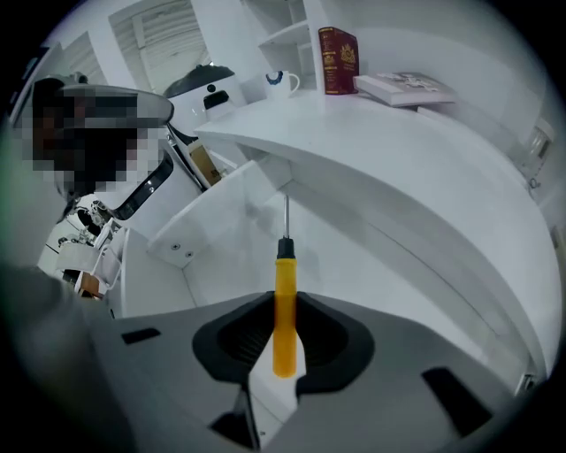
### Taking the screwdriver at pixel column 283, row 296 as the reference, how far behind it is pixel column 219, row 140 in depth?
About 140 mm.

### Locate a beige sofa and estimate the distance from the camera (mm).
No beige sofa in this image.

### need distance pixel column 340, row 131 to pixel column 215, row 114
About 948 mm.

